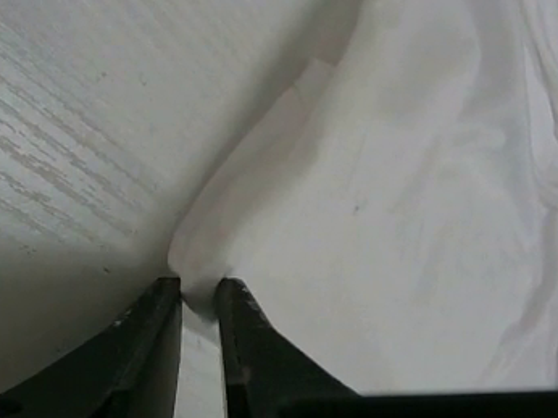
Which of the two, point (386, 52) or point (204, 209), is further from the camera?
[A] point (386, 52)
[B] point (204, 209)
[A] point (386, 52)

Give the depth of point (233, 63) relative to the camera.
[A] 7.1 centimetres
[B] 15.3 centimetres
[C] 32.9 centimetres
[B] 15.3 centimetres

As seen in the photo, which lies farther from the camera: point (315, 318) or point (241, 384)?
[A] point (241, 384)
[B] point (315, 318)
[B] point (315, 318)

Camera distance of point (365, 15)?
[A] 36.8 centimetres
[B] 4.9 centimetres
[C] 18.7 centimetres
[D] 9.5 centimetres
[C] 18.7 centimetres

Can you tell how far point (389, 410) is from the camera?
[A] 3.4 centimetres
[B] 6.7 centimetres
[A] 3.4 centimetres

